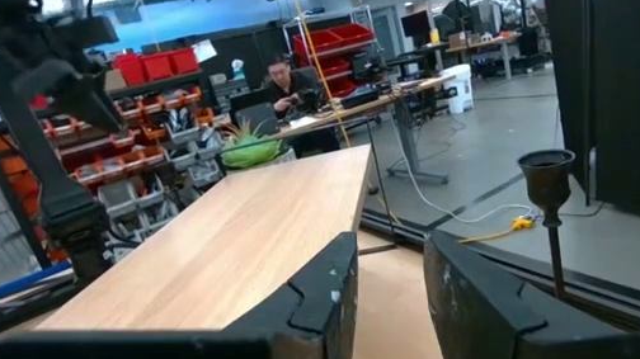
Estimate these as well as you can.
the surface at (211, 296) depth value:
239 millimetres
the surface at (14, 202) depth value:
2491 millimetres
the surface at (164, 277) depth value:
286 millimetres
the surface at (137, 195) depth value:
2362 millimetres
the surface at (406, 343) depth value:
366 millimetres
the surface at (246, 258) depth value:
278 millimetres
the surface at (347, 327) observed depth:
84 millimetres
